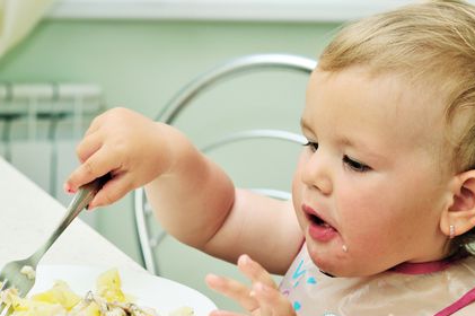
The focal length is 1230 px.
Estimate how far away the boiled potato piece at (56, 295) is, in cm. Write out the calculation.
Endpoints: (32, 295), (81, 305)
Real size ≈ 2.7 cm
Size in pixels = √((81 - 32)² + (305 - 295)²) = 50 px
Distance = focal length × real size / size in pixels = 1230 × 2.7 / 50 = 66.4 cm
